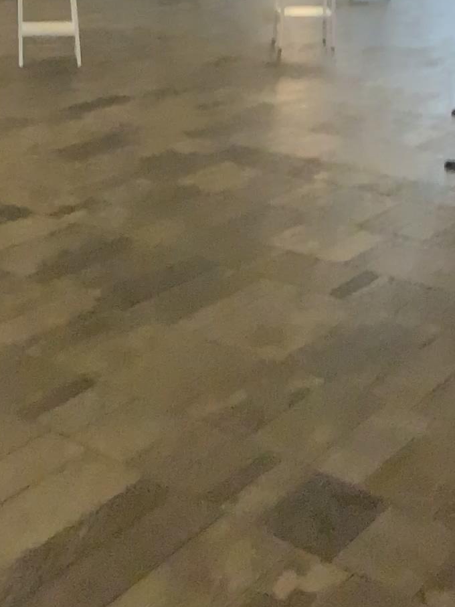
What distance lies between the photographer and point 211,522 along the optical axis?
2.66 metres

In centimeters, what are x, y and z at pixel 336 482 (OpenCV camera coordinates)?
(28, 45, 284)

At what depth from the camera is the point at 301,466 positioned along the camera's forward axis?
2.90 m

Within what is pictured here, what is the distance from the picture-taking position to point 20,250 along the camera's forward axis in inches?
169

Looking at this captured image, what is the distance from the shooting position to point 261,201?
493cm

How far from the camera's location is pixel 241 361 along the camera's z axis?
3440 mm

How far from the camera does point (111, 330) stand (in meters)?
3.60

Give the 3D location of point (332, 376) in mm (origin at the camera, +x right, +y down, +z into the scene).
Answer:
(321, 222, 3373)

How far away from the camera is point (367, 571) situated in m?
2.50

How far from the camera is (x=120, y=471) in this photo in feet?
9.32

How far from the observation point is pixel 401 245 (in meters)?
4.46
